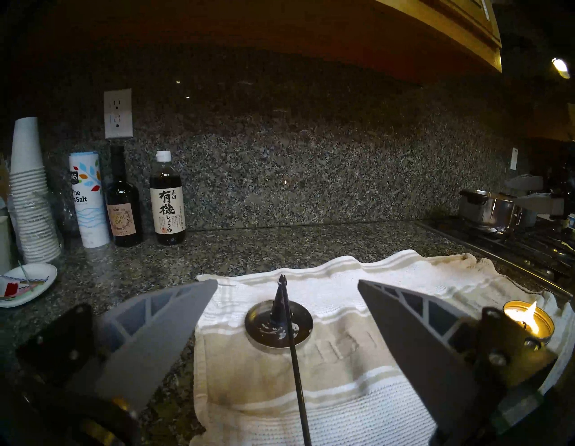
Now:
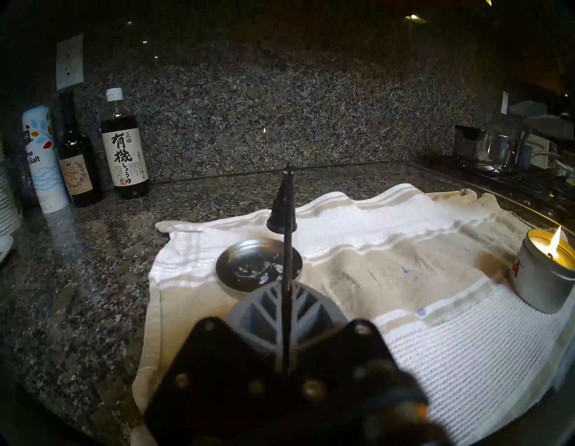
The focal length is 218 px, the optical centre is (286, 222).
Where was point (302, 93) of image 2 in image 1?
[321, 161]
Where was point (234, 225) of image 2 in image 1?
[259, 281]
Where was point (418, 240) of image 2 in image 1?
hidden
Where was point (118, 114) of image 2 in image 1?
[166, 174]
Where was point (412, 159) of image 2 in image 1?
[421, 218]
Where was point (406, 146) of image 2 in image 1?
[415, 206]
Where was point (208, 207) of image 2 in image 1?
[237, 261]
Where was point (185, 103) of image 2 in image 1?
[223, 166]
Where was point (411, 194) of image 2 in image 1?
[413, 260]
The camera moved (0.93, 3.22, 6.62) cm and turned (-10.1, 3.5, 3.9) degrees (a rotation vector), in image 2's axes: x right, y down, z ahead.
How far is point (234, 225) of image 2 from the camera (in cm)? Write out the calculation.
In image 1: (259, 281)
Lens distortion: small
Corrected for the turn = (259, 281) rotated by (10.1, -3.5, -3.9) degrees = (249, 244)
Parallax in y = 244 - 225 = 19 px
Pixels from centre = 244 - 222 = 22 px
Depth = (focal length * move down - pixels from centre * move ahead) / parallax = (218 * 3.22 - 22 * 6.62) / 19 = (701.96 - 145.64) / 19 = 556.32 / 19 = 29.3 cm
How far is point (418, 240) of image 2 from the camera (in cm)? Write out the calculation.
In image 1: hidden, so can't triangulate
Depth by eye ~ 25.8 cm
